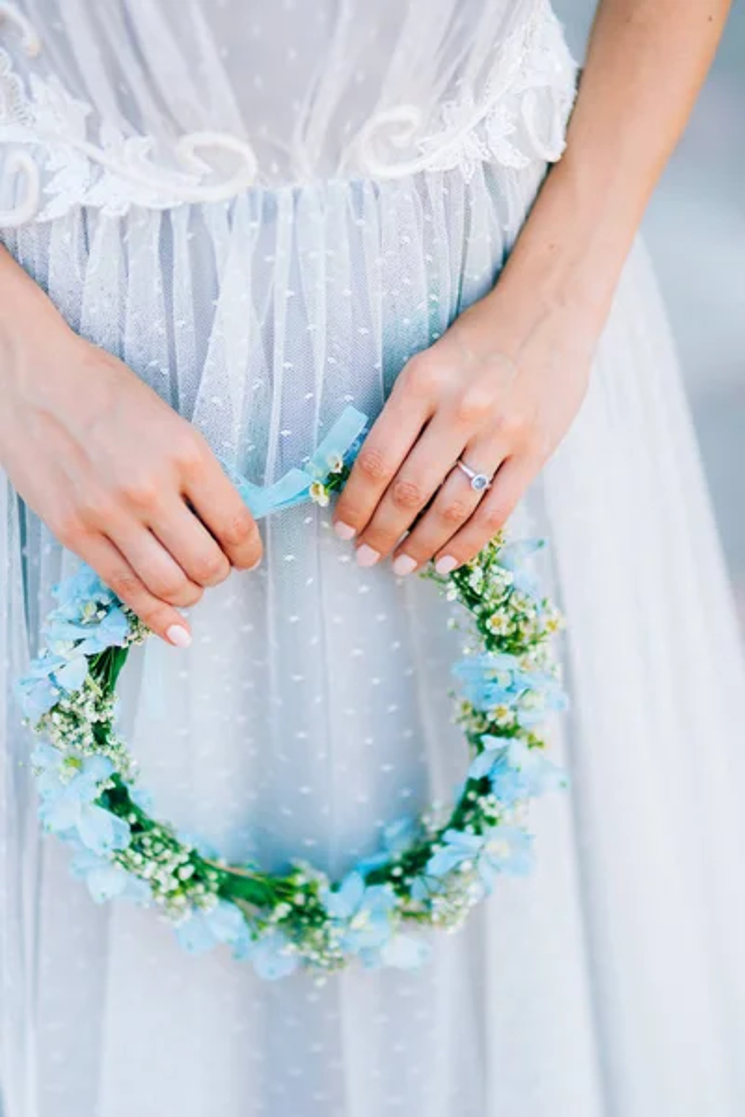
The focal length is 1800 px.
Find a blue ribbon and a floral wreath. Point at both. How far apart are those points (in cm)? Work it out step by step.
Blue ribbon: pixel (304, 473), depth ≈ 76.9 cm
Floral wreath: pixel (304, 894), depth ≈ 82.9 cm
Difference across the image ≈ 19.1 cm
Depth difference = 82.9 - 76.9 = 6.0 cm
Straight-line distance = sqrt(difference across the image^2 + depth difference^2) = sqrt(19.1^2 + 6.0^2) = 20.0 cm
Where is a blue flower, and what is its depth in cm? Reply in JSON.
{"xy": [77, 799], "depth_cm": 78.7}
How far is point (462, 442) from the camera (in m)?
0.779
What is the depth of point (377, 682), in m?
0.837
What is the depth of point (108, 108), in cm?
76.2
